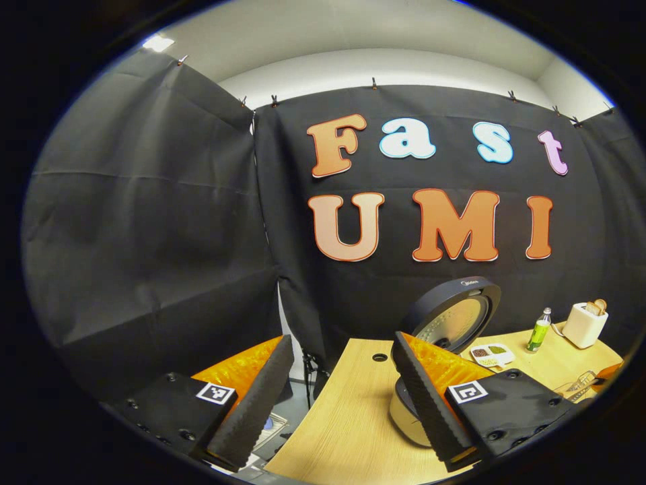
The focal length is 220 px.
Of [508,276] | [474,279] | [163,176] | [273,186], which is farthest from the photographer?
[273,186]

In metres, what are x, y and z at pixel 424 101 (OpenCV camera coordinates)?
(0.443, -0.736, 0.696)

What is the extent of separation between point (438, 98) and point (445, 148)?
331 mm

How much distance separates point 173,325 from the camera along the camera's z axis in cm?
44.9

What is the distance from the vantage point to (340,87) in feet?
2.67

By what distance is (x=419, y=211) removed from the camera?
751 mm

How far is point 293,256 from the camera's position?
971 millimetres

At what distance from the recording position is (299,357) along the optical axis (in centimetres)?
108.5

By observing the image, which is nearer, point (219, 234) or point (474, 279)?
point (474, 279)

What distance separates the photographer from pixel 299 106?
0.87 m

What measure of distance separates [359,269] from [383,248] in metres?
0.14

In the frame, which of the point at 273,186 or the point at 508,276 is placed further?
the point at 273,186

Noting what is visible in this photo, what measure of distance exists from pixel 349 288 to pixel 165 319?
0.70 meters

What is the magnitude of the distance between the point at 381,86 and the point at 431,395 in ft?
3.88

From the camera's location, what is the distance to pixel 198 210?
61.8 cm

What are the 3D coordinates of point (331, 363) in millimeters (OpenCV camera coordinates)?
(33, 782, 1051)

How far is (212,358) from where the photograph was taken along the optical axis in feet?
1.78

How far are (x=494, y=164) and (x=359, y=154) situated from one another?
585mm

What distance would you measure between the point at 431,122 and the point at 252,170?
0.84m

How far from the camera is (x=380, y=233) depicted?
808mm

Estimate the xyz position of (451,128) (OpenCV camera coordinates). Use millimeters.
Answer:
(531, -553, 671)

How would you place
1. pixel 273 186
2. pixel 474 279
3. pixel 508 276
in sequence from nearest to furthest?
pixel 474 279 → pixel 508 276 → pixel 273 186

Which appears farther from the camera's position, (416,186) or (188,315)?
(416,186)
